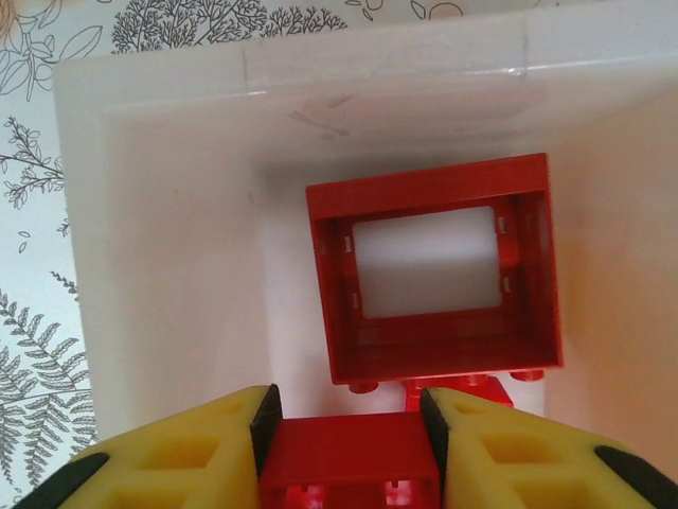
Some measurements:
Estimate the camera's range to the spot at pixel column 483, row 273. In inches, please.
Answer:
Approx. 5.5 inches
Camera distance of the spot at pixel column 24, row 21 (inches)?
Answer:
Approx. 6.1 inches
What's the camera depth reading for the spot at pixel column 256, row 460 (inches)?
Answer:
Approx. 2.9 inches
Find out if the spot at pixel column 260, row 294 is farther than 9 inches from the camera
Answer:
No
I want to know how far the spot at pixel column 20, row 393 is from the camera. In inches, please.
Answer:
Approx. 6.8 inches
Please determine whether the spot at pixel column 397, row 157 is closer to the camera than the spot at pixel column 529, row 466.
Answer:
No
